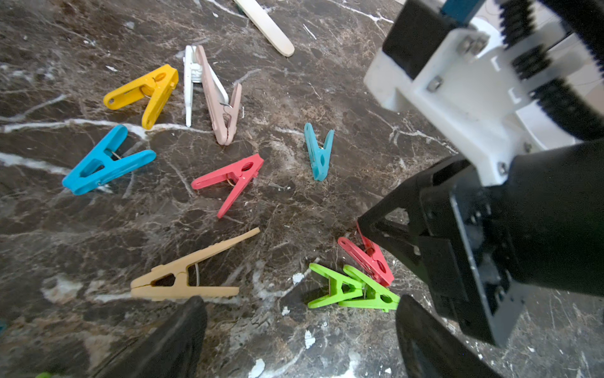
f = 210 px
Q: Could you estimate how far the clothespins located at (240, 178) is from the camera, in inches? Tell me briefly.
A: Relative to the camera, the clothespins located at (240, 178) sits at a depth of 6.4 inches.
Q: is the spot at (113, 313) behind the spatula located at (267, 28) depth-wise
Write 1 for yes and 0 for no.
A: 0
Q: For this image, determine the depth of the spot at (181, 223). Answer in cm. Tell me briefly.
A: From the viewpoint of this photo, the spot at (181, 223) is 14.9 centimetres away.
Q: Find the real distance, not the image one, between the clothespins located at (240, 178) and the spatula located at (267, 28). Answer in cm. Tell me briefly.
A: Going straight from the clothespins located at (240, 178) to the spatula located at (267, 28) covers 18.9 centimetres.
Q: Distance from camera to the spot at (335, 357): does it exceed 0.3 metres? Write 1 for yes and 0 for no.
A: 0
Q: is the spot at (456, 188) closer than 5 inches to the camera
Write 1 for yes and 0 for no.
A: 1
